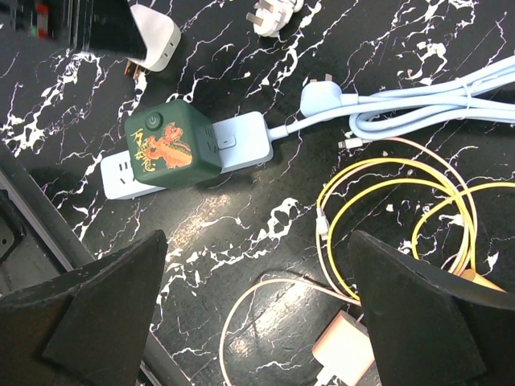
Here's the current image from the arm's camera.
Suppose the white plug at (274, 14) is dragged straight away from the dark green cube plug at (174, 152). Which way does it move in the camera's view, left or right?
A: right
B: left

A

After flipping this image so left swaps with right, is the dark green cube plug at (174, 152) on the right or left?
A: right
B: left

A

